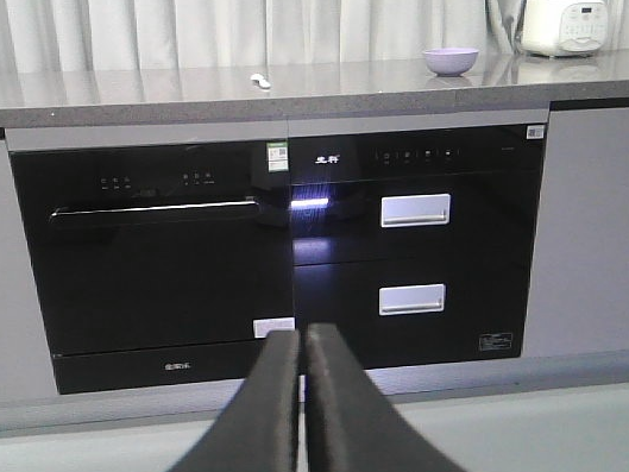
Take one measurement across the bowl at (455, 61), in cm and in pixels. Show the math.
Actual size ≈ 11.0 cm
Edge pixels: (426, 61), (473, 61)
Apparent size = 473 - 426 = 47 px
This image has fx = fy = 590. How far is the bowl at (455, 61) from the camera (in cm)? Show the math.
Distance = focal length · actual size / apparent size = 590 · 11.0 / 47 = 138.1 cm
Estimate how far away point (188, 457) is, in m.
0.073
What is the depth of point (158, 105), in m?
1.236
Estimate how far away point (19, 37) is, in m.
1.786
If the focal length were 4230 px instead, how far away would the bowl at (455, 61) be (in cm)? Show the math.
Distance = focal length · actual size / apparent size = 4230 · 11.0 / 47 = 990.0 cm
